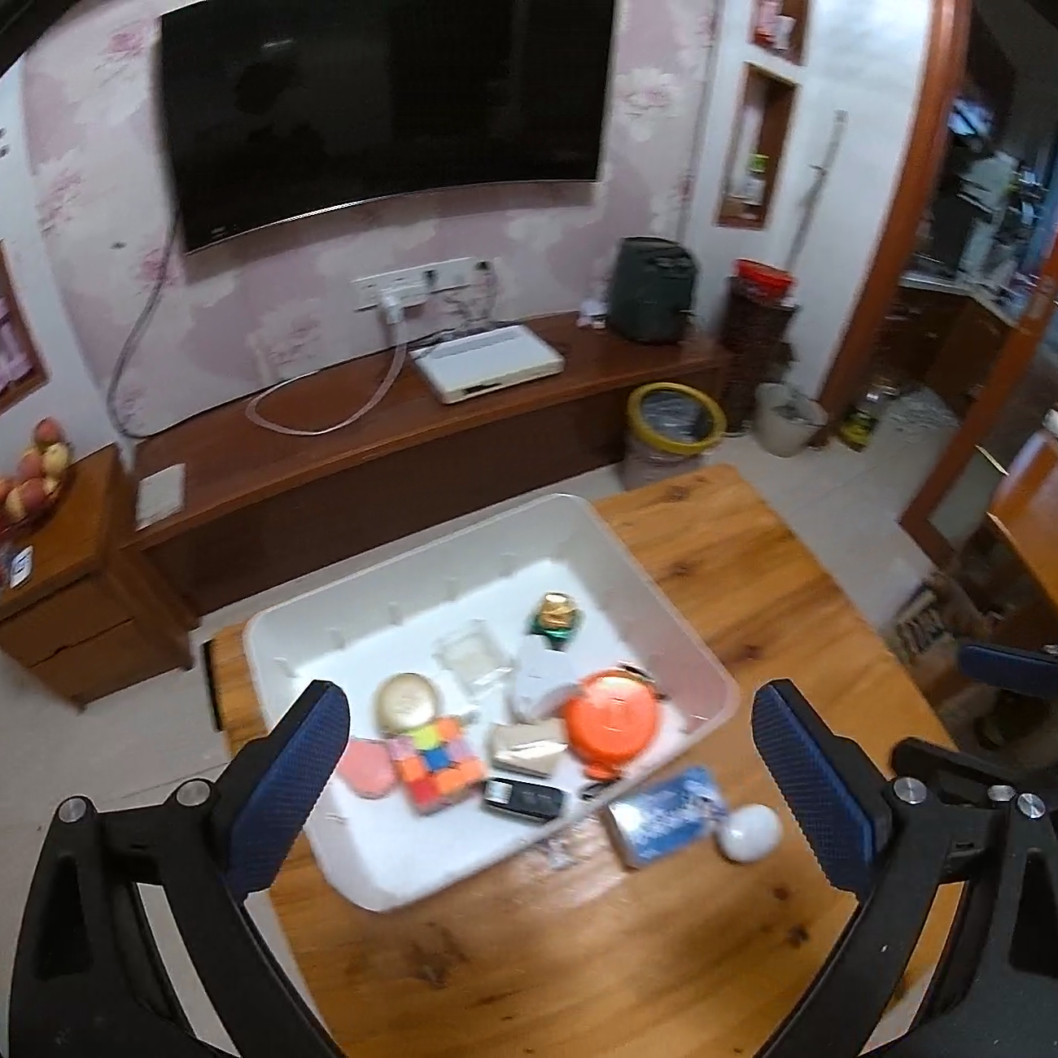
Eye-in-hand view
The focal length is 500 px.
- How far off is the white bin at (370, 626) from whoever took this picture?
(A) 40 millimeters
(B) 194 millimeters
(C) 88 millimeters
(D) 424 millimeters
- D
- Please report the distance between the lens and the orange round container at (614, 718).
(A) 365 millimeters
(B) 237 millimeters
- A
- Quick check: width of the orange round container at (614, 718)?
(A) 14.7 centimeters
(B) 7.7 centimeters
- B
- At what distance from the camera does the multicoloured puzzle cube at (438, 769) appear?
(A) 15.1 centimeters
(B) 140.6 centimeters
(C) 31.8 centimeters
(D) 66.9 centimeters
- C
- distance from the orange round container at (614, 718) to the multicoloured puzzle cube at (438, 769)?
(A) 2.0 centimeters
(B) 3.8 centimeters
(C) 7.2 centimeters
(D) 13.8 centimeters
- D
